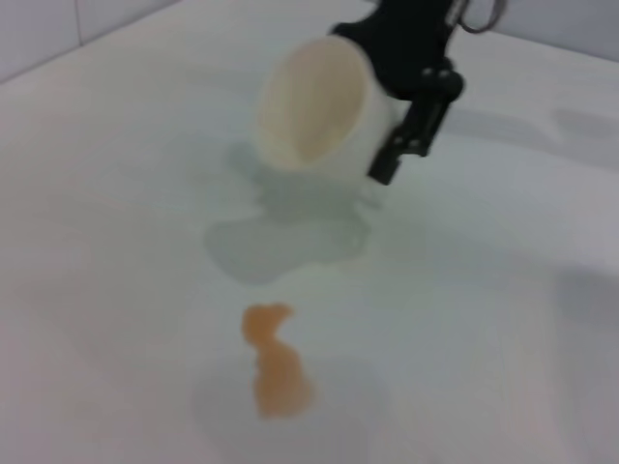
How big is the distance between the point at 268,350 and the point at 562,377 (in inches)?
6.93

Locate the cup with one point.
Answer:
[315,112]

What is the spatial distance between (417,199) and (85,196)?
257 millimetres

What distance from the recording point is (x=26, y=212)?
1.329ft

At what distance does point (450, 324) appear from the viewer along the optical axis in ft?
1.235

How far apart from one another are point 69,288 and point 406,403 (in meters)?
0.208

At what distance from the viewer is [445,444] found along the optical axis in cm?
30.8

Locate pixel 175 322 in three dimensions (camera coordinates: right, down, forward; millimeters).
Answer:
(-75, 52, 347)

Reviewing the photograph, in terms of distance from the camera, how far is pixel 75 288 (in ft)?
1.170

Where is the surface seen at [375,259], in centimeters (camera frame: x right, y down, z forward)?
(5.2, 1.8, 41.7)

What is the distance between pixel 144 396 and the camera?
1.001ft

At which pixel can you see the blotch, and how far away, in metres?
(277, 371), 0.328 metres

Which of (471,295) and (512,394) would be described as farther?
(471,295)

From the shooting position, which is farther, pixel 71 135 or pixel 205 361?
pixel 71 135

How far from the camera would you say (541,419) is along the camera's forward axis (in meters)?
0.328

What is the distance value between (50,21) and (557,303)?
0.514 meters

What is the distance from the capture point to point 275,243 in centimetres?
41.6

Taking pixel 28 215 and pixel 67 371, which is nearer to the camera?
pixel 67 371

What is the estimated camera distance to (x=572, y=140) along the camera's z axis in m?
0.609
